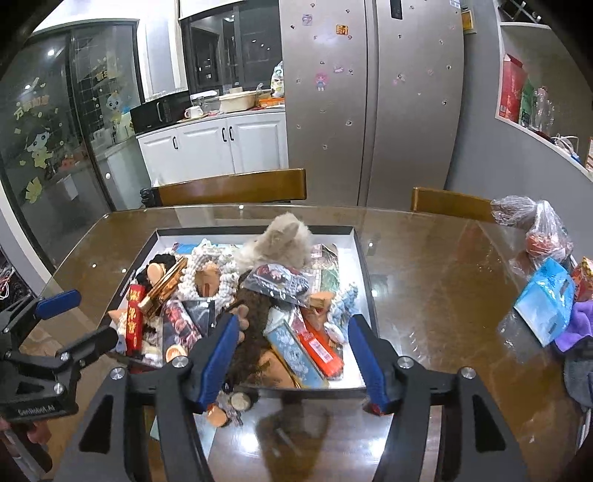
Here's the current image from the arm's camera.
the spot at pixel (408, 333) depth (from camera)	23 cm
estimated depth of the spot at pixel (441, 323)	23 cm
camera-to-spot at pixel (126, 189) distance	164 cm
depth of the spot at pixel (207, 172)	164 cm
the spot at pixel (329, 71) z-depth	76 cm
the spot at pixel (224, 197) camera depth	54 cm
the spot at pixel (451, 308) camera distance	24 cm
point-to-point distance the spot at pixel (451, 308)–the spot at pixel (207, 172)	181 cm
